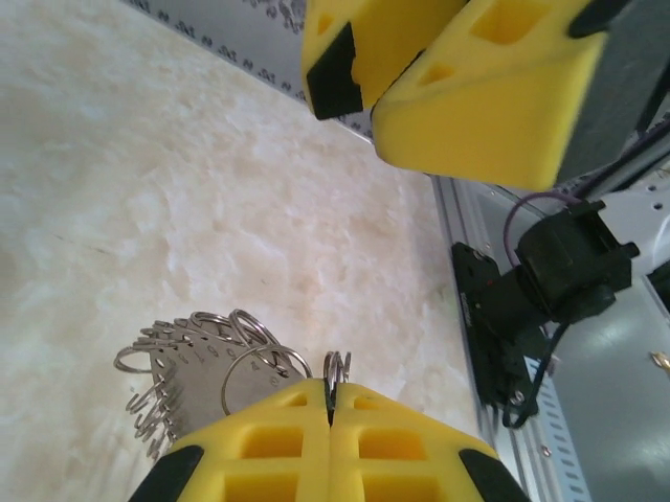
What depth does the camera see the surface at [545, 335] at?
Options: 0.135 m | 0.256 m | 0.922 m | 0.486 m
0.486 m
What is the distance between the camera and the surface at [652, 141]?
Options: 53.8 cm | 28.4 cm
53.8 cm
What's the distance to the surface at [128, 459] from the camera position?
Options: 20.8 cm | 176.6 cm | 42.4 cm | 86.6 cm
20.8 cm
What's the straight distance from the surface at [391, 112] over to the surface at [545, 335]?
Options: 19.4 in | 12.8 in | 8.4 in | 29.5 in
19.4 in
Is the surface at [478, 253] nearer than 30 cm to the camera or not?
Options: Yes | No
No
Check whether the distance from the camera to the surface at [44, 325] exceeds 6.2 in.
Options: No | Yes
Yes
